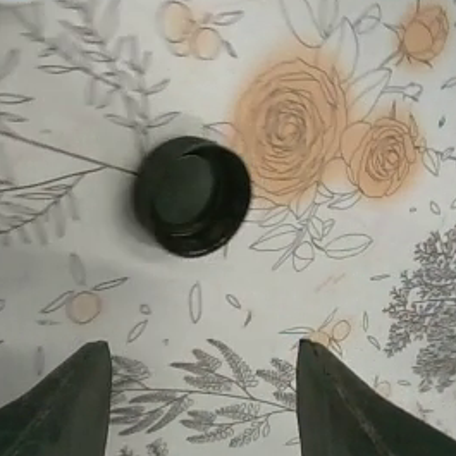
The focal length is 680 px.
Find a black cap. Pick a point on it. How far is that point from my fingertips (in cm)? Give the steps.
Where the fingertips would meet: at (204, 358), depth ≈ 14.9 cm
Black cap: at (193, 186), depth ≈ 18.3 cm
Forward = object depth - fingertip depth = 18.3 - 14.9 = 3.4 cm
Right of the fingertips ≈ -0.3 cm
Down from the fingertips ≈ -4.2 cm
Straight-line distance = √(forward² + right² + down²) = √(3.4² + (-0.3)² + (-4.2)²) = 5.4 cm
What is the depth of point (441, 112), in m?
0.226
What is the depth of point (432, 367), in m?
0.275
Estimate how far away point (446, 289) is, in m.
0.261
